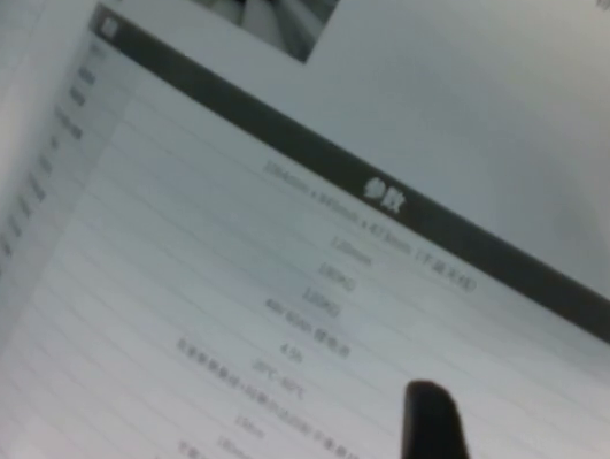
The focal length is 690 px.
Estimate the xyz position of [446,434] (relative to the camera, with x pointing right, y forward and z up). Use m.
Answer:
(0.019, 0.096, -0.028)

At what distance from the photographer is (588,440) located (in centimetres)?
16.1

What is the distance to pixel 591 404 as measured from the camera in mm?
161

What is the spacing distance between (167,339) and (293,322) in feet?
0.118

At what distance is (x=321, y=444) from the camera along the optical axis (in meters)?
0.175

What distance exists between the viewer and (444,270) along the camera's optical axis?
0.170 metres

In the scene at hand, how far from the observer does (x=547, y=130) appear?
0.167 meters

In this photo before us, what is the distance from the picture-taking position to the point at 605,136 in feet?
0.536

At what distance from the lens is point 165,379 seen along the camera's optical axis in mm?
187

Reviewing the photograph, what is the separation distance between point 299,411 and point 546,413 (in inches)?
2.34

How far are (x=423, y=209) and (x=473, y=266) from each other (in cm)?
1.8

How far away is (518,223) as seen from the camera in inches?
6.59

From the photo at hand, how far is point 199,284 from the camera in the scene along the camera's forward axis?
18.6 centimetres

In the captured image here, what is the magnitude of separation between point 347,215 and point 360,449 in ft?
0.192

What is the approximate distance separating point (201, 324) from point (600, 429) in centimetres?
10.1

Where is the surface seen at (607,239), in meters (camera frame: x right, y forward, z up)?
(0.070, 0.162, -0.002)

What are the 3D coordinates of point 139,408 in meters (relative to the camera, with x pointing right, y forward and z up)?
(-0.045, 0.189, -0.049)
